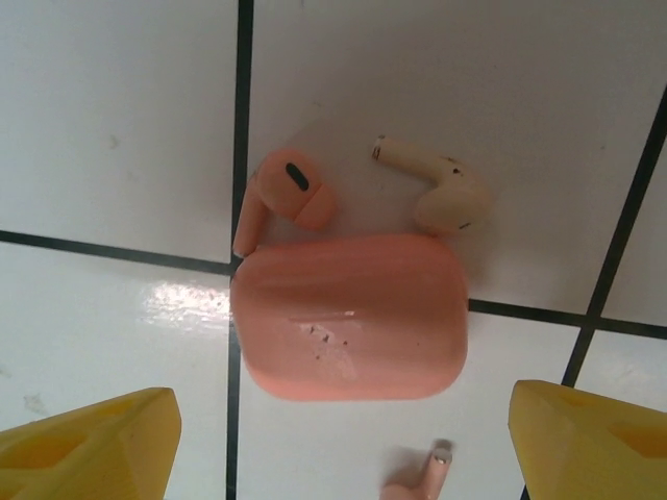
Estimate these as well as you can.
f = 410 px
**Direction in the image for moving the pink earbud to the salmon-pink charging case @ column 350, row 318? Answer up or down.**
Down.

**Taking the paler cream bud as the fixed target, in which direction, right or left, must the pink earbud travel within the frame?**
Right.

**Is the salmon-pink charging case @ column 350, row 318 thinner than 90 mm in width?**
Yes.

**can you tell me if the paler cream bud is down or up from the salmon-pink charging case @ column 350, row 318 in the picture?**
Up.

